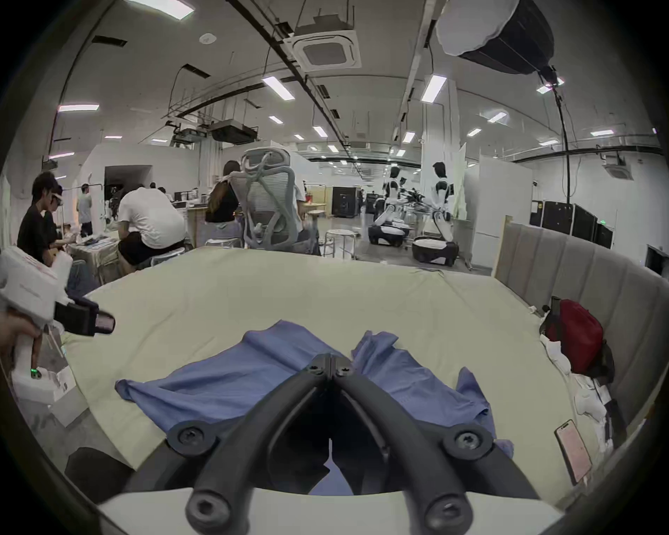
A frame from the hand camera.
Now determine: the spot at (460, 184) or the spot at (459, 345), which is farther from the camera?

the spot at (460, 184)

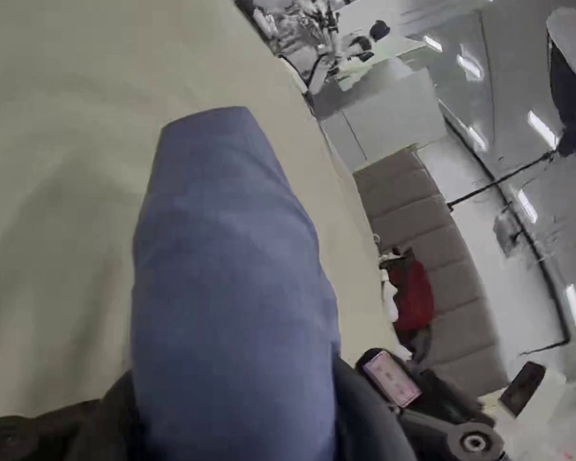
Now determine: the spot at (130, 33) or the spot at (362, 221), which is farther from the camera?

the spot at (362, 221)

